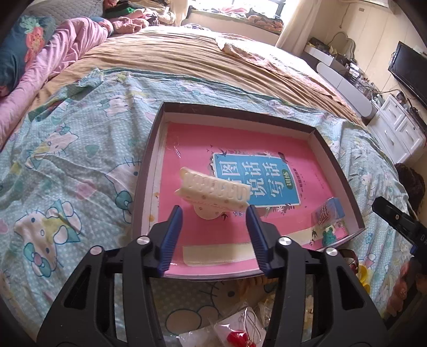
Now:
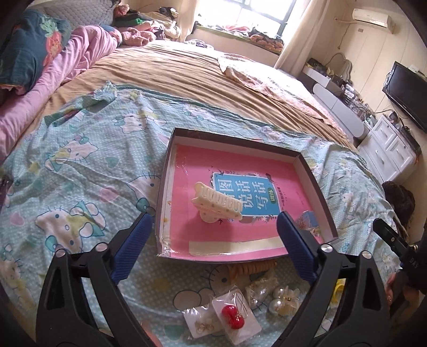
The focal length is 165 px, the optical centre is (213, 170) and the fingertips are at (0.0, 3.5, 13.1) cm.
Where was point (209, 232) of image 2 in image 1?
[208, 232]
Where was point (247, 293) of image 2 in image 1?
[261, 311]
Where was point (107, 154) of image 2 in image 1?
[87, 142]
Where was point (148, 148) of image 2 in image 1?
[133, 130]
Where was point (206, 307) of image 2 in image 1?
[207, 330]
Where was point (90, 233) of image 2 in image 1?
[65, 239]
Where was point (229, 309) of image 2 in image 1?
[236, 337]
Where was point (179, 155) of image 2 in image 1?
[170, 134]
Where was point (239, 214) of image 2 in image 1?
[246, 204]
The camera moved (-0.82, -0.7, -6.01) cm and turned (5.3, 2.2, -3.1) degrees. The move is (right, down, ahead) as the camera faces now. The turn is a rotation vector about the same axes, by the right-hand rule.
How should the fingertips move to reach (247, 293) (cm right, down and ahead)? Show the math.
Same point in image 1: (261, 311)
Lens distortion: too large to triangulate
Depth by eye ≈ 15.1 cm
Right of the camera ≈ 4.0 cm
Down from the camera ≈ 14.5 cm
Offset = (right, down, depth) − fingertips = (4.0, 14.5, 15.1) − (0.0, 3.5, 13.1) = (4.0, 11.0, 2.0) cm
Between the fingers? no
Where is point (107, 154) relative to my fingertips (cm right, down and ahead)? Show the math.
Same point in image 1: (87, 142)
Lens distortion: too large to triangulate
Depth by eye ≈ 25.5 cm
Right of the camera ≈ -19.4 cm
Down from the camera ≈ -2.9 cm
Offset = (right, down, depth) − fingertips = (-19.4, -2.9, 25.5) − (0.0, 3.5, 13.1) = (-19.4, -6.4, 12.4) cm
Between the fingers? no
